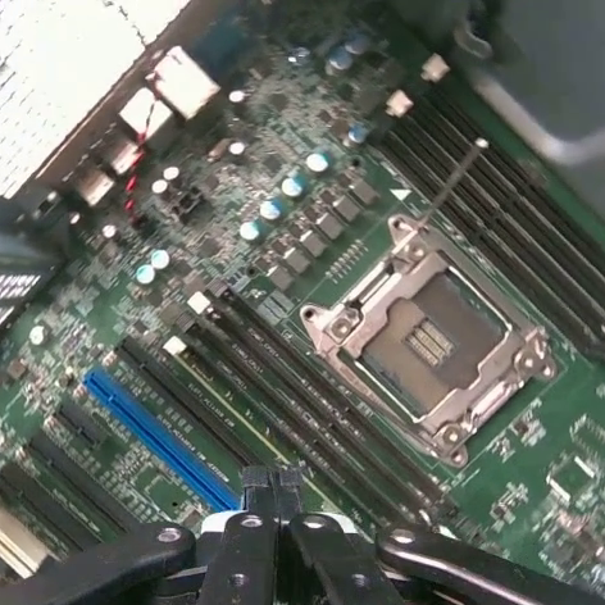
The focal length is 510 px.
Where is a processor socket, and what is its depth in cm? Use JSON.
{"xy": [424, 339], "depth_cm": 22.6}
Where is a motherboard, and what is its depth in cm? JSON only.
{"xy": [356, 291], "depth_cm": 22.0}
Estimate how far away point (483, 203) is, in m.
0.220
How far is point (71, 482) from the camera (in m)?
0.227
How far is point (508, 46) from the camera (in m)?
0.193
